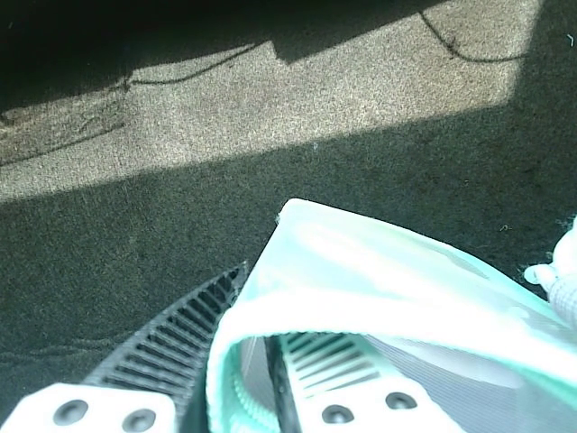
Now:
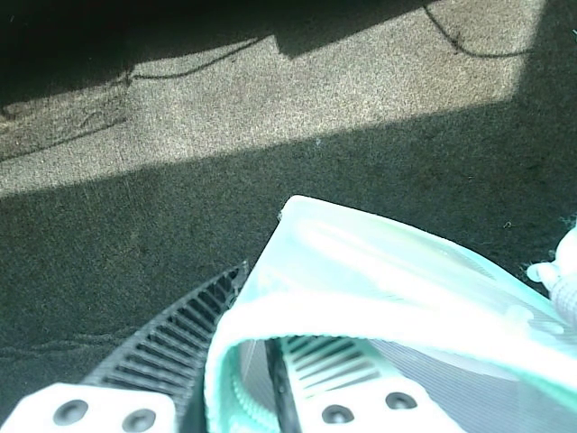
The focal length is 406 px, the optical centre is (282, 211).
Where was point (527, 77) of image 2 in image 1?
[523, 81]
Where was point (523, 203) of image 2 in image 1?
[519, 206]
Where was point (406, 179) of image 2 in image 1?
[403, 182]
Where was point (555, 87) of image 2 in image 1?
[550, 91]
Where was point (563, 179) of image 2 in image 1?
[558, 182]
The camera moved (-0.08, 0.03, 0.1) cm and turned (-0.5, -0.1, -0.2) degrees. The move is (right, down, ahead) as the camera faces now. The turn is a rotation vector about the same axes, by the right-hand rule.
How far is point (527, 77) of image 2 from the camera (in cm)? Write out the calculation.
In image 1: (523, 81)
Lens distortion: small
Without the rotation = (523, 81) rotated by (0.5, 0.1, 0.2) degrees = (525, 78)
Disparity in x = 525 - 527 = -2 px, too small to triangulate
Depth by eye ≈ 22.9 cm
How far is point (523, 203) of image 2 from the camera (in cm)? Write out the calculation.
In image 1: (519, 206)
Lens distortion: small
Without the rotation = (519, 206) rotated by (0.5, 0.1, 0.2) degrees = (520, 203)
Disparity in x = 520 - 523 = -3 px, too small to triangulate
Depth by eye ≈ 23.6 cm
